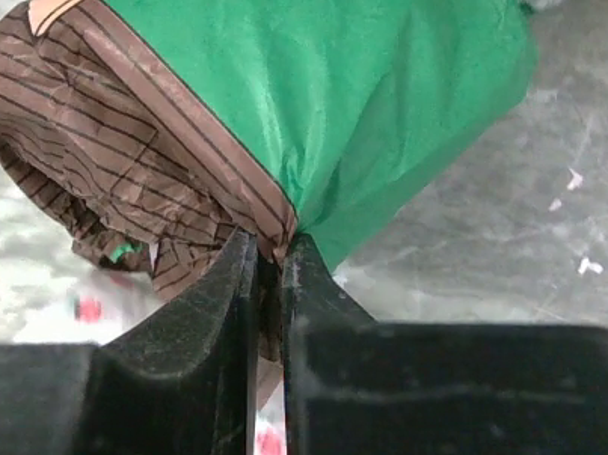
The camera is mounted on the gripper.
Input: the depth at the surface at (98,309)? Give it in cm.
Output: 26.7 centimeters.
Input: camera to the surface at (214,195) distance pls
Give it in cm.
Output: 13.1 centimeters or so.
Input: how far between the surface at (189,89) and the surface at (421,201)
Give it in cm.
Output: My estimate is 17.4 centimeters.
